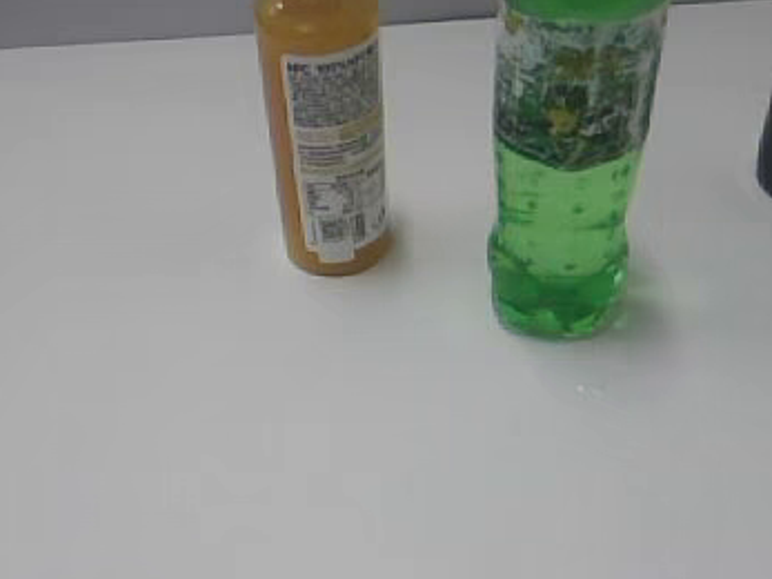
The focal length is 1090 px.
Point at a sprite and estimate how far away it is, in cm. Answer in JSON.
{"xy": [577, 150], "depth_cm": 39.3}
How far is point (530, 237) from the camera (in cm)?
43.5
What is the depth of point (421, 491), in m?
0.425
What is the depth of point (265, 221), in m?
0.550
